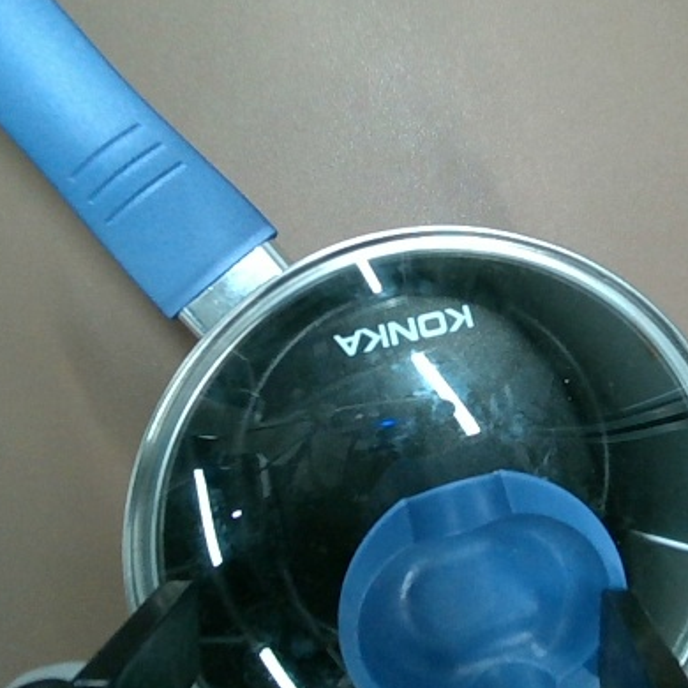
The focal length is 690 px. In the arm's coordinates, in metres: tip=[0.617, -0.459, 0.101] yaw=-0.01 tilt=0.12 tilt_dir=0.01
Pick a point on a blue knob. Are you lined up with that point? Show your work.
Blue knob: pixel (484, 605)
Where the gripper would land: (401, 597)
Error right in the picture ≈ 0.017 m
Error up in the picture ≈ 0.008 m
Picture right, in the arm's axes = (cos(yaw), sin(yaw)) = (cos(-0.01), sin(-0.01)) = (1.000, -0.010)
Picture up, in the arm's axes = (-sin(yaw), cos(yaw)) = (0.010, 1.000)
Move = error right · picture right + error up · picture up = 0.017 · (1.000, -0.010) + 0.008 · (0.010, 1.000) = (0.017, 0.008) m
Target = tip + move = (0.617, -0.459) + (0.017, 0.008) = (0.634, -0.451) m
Distance to move = √(0.017² + 0.008²) = 0.019 m
Lined up (within 0.02 m)? 0.019 < 0.02, so yes
